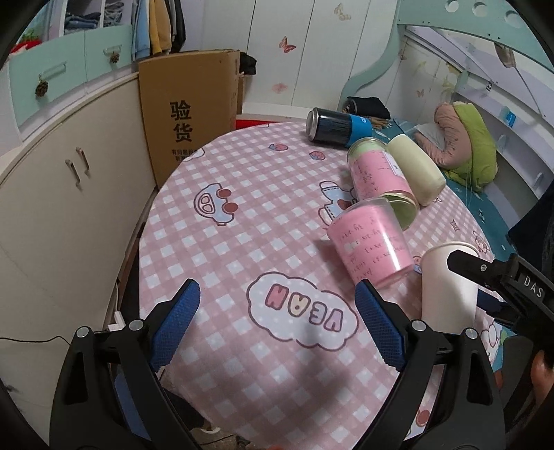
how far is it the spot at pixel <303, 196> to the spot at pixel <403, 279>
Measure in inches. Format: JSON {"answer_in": 6.0}
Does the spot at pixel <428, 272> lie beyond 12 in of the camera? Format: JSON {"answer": false}
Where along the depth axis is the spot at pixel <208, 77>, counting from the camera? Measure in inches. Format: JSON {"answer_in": 27.2}
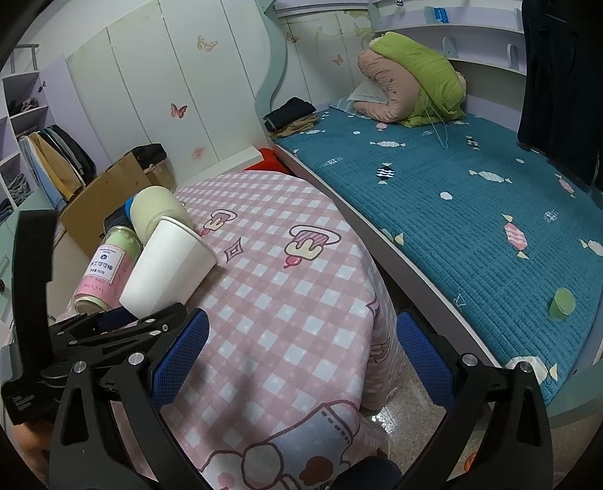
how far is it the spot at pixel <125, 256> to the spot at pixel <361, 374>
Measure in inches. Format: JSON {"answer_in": 11.5}
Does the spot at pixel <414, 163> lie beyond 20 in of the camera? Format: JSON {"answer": true}
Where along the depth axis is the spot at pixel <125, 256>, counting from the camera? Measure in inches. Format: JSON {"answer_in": 9.2}
